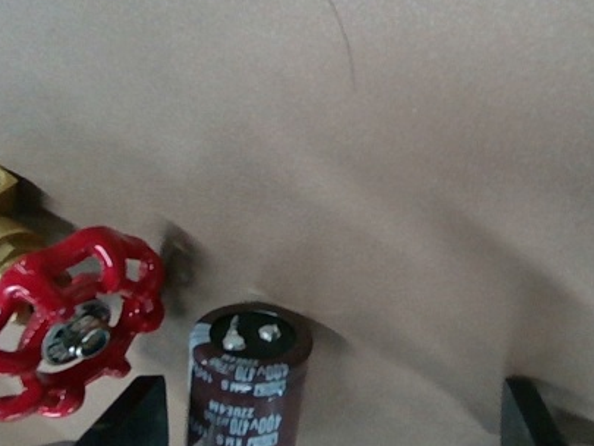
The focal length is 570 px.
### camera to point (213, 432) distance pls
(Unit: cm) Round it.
14 centimetres

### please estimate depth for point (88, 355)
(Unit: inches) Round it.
6 inches

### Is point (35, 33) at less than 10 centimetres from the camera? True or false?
false

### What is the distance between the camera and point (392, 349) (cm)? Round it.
15 centimetres

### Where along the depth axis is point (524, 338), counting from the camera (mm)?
136 millimetres

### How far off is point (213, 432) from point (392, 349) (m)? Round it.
0.05 metres

